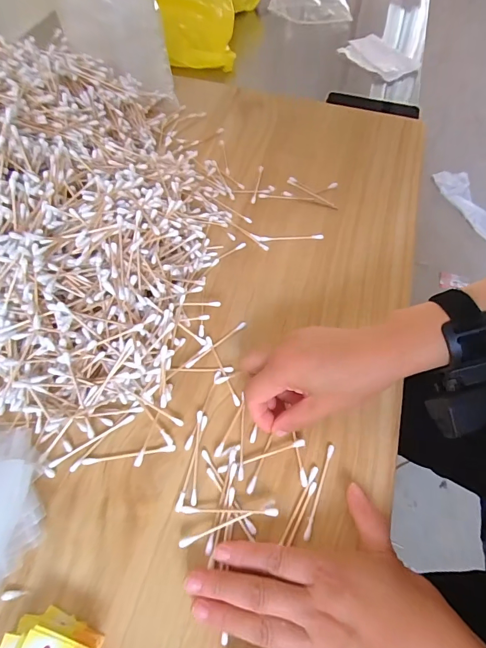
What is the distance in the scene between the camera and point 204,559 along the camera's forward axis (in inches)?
10.84

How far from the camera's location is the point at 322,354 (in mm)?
267

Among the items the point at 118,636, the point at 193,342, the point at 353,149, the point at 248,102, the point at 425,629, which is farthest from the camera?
the point at 248,102

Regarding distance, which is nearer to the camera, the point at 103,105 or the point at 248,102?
the point at 103,105

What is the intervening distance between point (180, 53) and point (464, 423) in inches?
30.58

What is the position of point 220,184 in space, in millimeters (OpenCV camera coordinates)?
(-28, -177, 474)

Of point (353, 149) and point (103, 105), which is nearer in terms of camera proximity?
point (103, 105)

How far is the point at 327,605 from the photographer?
0.233 m

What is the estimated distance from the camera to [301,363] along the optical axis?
267 millimetres

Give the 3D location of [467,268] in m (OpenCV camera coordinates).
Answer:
(0.651, -0.160, 1.045)

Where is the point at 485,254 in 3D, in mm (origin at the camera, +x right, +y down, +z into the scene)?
(714, -204, 1056)

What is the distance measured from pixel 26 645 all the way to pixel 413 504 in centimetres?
73.3

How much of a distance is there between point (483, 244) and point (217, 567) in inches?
46.15

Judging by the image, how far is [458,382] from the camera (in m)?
0.262

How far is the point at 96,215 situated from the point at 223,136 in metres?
0.276

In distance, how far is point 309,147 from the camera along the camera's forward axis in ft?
1.692

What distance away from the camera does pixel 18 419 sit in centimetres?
33.3

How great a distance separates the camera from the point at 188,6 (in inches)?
28.52

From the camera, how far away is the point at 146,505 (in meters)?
0.297

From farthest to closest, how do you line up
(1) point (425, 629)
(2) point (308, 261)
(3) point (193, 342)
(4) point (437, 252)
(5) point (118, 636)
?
(4) point (437, 252) → (2) point (308, 261) → (3) point (193, 342) → (5) point (118, 636) → (1) point (425, 629)

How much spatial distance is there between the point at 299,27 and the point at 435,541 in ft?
3.679

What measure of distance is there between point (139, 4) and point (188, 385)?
0.494 metres

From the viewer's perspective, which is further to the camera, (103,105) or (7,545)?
(103,105)
